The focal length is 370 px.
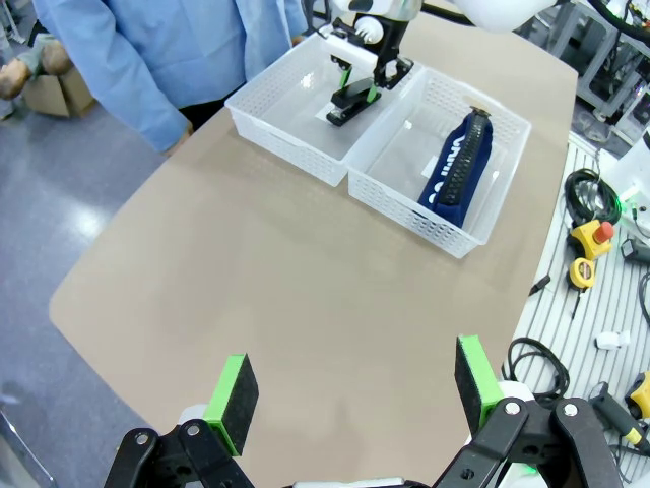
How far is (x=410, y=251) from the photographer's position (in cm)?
51.6

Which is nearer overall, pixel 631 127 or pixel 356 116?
pixel 356 116

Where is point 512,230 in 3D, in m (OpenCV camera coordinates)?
(0.297, -0.032, 0.543)

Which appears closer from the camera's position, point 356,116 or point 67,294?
point 67,294

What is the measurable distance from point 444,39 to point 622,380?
87.8cm

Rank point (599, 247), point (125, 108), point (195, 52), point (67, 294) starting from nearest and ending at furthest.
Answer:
point (67, 294)
point (125, 108)
point (195, 52)
point (599, 247)

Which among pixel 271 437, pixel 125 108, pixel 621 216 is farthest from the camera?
pixel 621 216

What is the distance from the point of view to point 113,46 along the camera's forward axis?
46.0 centimetres

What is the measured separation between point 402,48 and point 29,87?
7.667 ft

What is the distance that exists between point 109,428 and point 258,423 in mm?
1179

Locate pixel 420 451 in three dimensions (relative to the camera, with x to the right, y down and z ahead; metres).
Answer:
(0.115, 0.250, 0.401)

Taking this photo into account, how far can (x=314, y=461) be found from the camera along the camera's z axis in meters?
0.392

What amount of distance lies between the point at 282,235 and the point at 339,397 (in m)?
0.231

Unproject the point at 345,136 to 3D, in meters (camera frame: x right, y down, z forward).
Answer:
(0.030, -0.189, 0.597)

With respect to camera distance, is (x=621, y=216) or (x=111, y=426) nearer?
(x=621, y=216)

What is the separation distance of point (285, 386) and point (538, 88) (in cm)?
83.1

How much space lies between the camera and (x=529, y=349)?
594mm

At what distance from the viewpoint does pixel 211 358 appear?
436 millimetres

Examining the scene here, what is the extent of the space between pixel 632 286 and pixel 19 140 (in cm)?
305.9

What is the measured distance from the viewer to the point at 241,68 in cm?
68.5

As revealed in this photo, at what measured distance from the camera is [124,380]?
0.412 meters

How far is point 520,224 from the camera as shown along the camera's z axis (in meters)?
0.551

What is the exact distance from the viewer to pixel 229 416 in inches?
4.05
